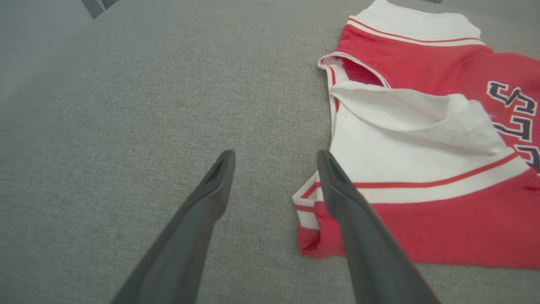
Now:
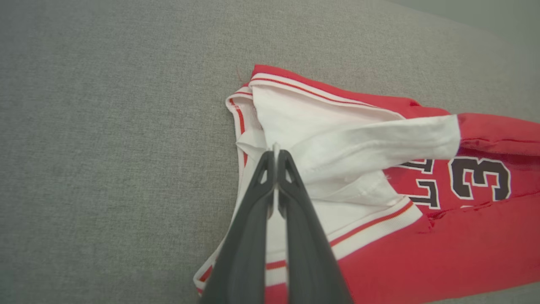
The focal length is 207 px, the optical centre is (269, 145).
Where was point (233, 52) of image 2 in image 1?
[319, 33]
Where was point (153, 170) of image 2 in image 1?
[256, 109]
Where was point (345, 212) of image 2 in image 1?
[442, 160]
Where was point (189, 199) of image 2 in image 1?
[287, 134]
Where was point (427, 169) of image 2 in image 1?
[523, 136]
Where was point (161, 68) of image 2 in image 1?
[261, 41]
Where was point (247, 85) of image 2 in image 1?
[336, 50]
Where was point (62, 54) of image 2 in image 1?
[184, 30]
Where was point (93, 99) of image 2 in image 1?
[208, 58]
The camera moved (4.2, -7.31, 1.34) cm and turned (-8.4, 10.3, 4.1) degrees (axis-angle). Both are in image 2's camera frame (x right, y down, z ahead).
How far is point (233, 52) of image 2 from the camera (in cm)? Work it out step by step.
Match in image 1: (319, 33)
Lens distortion: small
Corrected for the turn = (319, 33) rotated by (8.4, -10.3, -4.1) degrees = (274, -9)
Parallax in y = -9 − 52 = -61 px
Pixels from centre = -9 − 145 = -154 px
Depth = (focal length × move down − pixels from centre × move ahead) ÷ parallax = (207 × (-7.31) − (-154) × 1.34) ÷ (-61) = (-1513.17 − (-206.36)) ÷ (-61) = -1306.81 ÷ (-61) = 21.4 cm
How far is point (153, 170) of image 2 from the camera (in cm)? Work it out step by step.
Match in image 1: (256, 109)
Lens distortion: small
Corrected for the turn = (256, 109) rotated by (8.4, -10.3, -4.1) degrees = (213, 78)
Parallax in y = 78 − 170 = -92 px
Pixels from centre = 78 − 145 = -67 px
Depth = (focal length × move down − pixels from centre × move ahead) ÷ parallax = (207 × (-7.31) − (-67) × 1.34) ÷ (-92) = (-1513.17 − (-89.78)) ÷ (-92) = -1423.39 ÷ (-92) = 15.5 cm
